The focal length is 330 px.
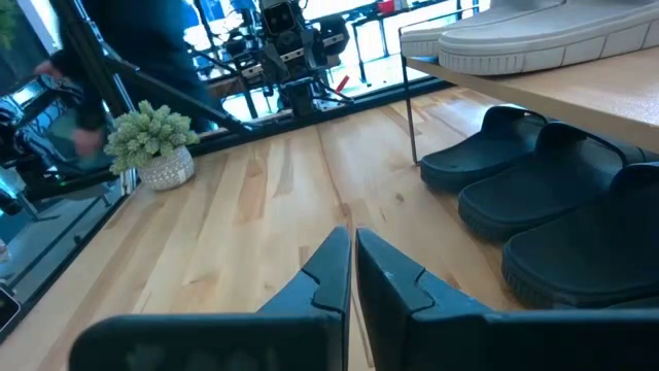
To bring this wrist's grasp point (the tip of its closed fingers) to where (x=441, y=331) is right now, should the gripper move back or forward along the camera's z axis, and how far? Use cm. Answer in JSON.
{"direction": "back", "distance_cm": 5.9}

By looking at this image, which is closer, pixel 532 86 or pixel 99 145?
pixel 532 86

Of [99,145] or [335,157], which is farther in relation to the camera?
[99,145]

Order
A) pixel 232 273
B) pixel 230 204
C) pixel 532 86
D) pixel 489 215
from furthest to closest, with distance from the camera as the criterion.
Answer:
pixel 230 204 → pixel 232 273 → pixel 489 215 → pixel 532 86

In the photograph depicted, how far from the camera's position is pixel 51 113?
74.0cm

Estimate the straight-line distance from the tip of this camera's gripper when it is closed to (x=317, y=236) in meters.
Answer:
0.27

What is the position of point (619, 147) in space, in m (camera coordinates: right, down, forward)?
(0.259, -0.031, 0.294)

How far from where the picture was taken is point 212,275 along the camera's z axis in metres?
0.36

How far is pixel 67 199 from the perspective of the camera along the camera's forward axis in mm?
709

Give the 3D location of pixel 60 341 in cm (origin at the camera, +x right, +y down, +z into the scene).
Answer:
(-26.2, 15.5, 32.4)

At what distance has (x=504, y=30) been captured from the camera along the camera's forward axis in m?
0.24

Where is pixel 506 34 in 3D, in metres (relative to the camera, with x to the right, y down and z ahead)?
(0.122, -0.102, 0.227)

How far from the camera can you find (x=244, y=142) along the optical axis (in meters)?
0.73

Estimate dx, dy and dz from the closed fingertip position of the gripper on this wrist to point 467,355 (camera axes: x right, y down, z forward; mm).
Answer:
(7, 4, -67)

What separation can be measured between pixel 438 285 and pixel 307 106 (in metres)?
0.69

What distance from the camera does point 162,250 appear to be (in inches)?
16.79

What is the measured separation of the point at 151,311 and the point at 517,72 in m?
0.39

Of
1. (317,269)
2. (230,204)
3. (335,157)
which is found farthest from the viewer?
(335,157)

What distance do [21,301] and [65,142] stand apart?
503mm

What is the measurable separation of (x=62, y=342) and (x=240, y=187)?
0.29 metres

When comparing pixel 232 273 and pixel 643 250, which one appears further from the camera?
pixel 232 273

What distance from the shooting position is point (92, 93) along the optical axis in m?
0.74

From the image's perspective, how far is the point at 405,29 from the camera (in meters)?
0.33

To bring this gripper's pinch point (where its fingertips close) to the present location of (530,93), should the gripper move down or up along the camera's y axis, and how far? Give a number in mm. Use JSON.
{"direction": "up", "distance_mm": 74}

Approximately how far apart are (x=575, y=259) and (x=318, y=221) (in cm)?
25.3

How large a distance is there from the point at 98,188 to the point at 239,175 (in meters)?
0.37

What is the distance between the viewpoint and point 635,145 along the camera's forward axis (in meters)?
0.15
